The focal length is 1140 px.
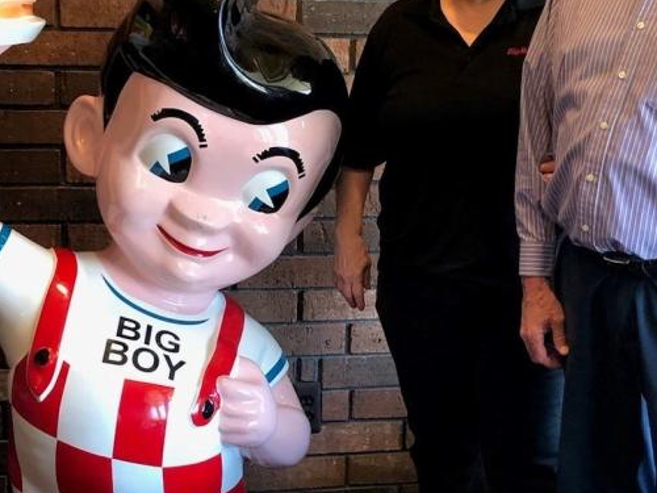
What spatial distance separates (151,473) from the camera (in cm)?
183

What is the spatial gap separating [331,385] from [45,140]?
2.63 feet

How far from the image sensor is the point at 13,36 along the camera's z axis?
5.67 feet

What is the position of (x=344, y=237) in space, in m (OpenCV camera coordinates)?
(0.03, -0.02, 2.10)

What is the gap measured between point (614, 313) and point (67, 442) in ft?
2.87

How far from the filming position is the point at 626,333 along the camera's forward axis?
1.74 m

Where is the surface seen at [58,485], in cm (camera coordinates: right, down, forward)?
(-43, 38, 186)

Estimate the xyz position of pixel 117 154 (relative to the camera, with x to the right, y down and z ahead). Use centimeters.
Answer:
(-33, -14, 179)

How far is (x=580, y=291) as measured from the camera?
1.79 meters

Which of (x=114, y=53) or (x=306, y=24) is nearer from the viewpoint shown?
(x=114, y=53)

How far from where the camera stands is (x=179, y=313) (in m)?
1.88

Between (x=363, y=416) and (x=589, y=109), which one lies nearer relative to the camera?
(x=589, y=109)

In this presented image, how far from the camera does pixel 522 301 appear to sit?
192 cm

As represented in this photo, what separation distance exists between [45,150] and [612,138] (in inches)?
45.6

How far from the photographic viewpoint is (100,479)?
1.82m

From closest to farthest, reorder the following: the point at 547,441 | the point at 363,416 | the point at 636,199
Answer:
the point at 636,199 < the point at 547,441 < the point at 363,416

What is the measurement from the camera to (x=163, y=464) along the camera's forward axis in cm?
183

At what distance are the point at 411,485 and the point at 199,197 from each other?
1108 mm

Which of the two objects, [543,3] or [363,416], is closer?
[543,3]

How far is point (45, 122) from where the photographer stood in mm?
2267

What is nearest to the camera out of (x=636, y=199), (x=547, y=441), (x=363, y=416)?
(x=636, y=199)

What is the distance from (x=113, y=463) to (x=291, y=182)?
20.6 inches

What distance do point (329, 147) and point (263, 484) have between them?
38.4 inches
